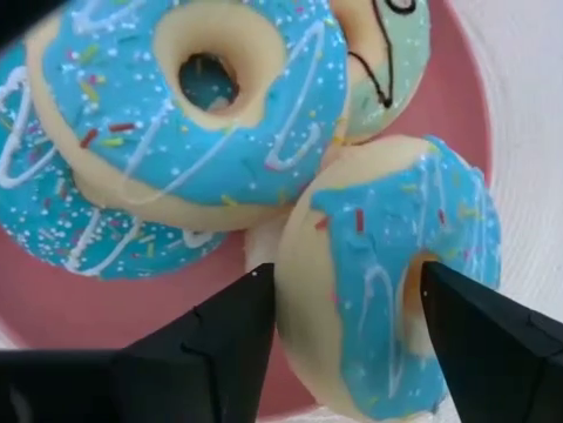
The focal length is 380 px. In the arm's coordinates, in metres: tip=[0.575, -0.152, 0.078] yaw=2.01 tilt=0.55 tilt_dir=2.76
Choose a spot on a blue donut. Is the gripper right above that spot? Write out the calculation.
Blue donut: pixel (380, 276)
Spot straight below the gripper: (353, 281)
Error right in the image ≈ -0.002 m
Error up in the image ≈ 0.003 m
Image right, in the arm's axes = (cos(yaw), sin(yaw)) = (cos(2.01), sin(2.01)) = (-0.425, 0.905)
Image up, in the arm's axes = (-sin(yaw), cos(yaw)) = (-0.905, -0.425)
Move = error right · image right + error up · image up = -0.002 · (-0.425, 0.905) + 0.003 · (-0.905, -0.425) = (-0.002, -0.003) m
New position = tip + move = (0.575, -0.152) + (-0.002, -0.003) = (0.573, -0.155) m
Length of the move = √((-0.002)² + (-0.003)²) = 0.004 m
Lined up (within 0.02 m)? 0.004 < 0.02, so yes
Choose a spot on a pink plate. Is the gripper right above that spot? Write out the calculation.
Pink plate: pixel (80, 311)
Spot straight below the gripper: (353, 281)
Error right in the image ≈ -0.076 m
Error up in the image ≈ -0.013 m
Image right, in the arm's axes = (cos(yaw), sin(yaw)) = (cos(2.01), sin(2.01)) = (-0.425, 0.905)
Image up, in the arm's axes = (-sin(yaw), cos(yaw)) = (-0.905, -0.425)
Move = error right · image right + error up · image up = -0.076 · (-0.425, 0.905) + (-0.013) · (-0.905, -0.425) = (0.044, -0.063) m
New position = tip + move = (0.575, -0.152) + (0.044, -0.063) = (0.619, -0.215) m
Length of the move = √(0.044² + (-0.063)²) = 0.077 m
Lined up (within 0.02 m)? 0.077 ≥ 0.02, so no
